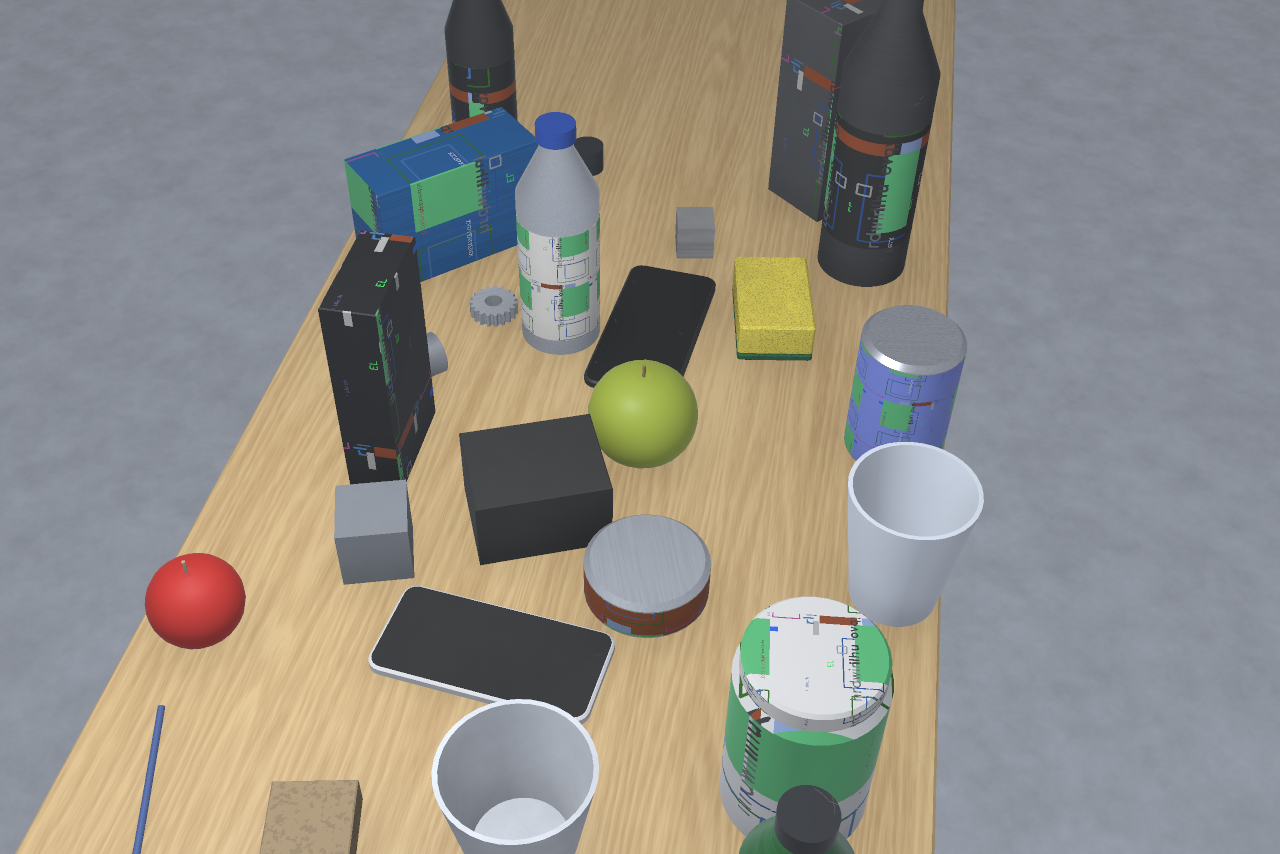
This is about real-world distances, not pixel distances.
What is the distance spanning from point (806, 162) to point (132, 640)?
2.253ft

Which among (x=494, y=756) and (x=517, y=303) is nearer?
(x=494, y=756)

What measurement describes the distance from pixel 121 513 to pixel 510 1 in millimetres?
929

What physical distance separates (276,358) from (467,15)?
1119mm

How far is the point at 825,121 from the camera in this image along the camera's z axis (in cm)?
119.0

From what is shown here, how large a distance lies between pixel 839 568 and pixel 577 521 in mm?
185

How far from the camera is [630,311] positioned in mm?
1151

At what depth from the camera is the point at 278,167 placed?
2.576m

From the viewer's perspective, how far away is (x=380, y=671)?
35.15 inches

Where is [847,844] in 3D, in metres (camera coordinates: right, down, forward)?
(0.101, 0.203, 0.680)

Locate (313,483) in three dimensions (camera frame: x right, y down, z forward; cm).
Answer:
(-23.8, 4.1, 101.7)

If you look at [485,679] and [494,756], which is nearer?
[494,756]

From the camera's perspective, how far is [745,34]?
1502mm

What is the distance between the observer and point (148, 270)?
2.351 metres

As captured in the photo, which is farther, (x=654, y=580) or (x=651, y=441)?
(x=651, y=441)

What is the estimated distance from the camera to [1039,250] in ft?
7.993

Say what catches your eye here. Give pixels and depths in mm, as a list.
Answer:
- cube [695, 232]: 1198 mm
- can [646, 576]: 915 mm

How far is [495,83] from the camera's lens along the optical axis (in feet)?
4.040
